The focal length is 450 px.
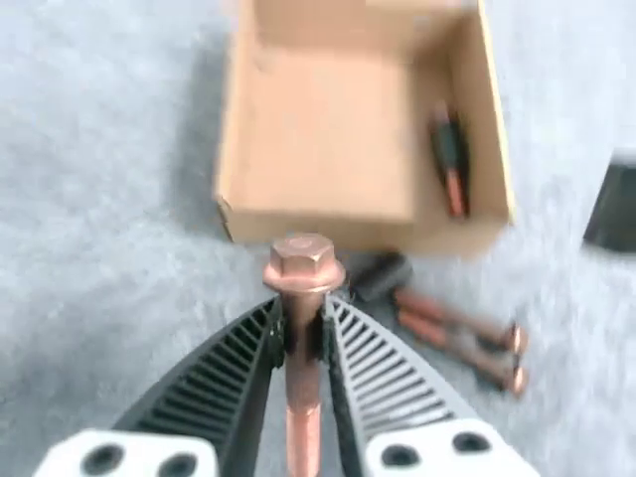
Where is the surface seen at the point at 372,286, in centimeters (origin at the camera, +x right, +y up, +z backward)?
(2.9, -2.7, -24.3)

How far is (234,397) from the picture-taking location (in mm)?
88

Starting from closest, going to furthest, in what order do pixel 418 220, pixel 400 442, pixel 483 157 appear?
1. pixel 400 442
2. pixel 418 220
3. pixel 483 157

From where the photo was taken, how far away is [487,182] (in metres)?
0.247

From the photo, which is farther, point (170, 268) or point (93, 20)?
point (93, 20)

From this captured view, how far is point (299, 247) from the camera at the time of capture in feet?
0.373

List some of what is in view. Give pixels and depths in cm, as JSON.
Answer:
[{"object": "copper-coloured hex-head bolt", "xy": [303, 269], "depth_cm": 10.9}]

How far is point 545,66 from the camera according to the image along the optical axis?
327 millimetres

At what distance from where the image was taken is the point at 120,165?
0.287 meters

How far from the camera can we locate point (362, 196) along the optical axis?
10.98 inches

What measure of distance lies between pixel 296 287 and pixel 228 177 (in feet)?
0.436

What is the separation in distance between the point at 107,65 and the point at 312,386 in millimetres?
297

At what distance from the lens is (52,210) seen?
0.895 ft

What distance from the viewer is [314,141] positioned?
29.4cm

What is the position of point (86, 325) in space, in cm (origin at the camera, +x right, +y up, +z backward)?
(-12.5, -4.8, -24.5)

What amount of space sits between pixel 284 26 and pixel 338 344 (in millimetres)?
265

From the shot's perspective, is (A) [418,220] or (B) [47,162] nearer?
(A) [418,220]

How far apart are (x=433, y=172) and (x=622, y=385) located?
157mm
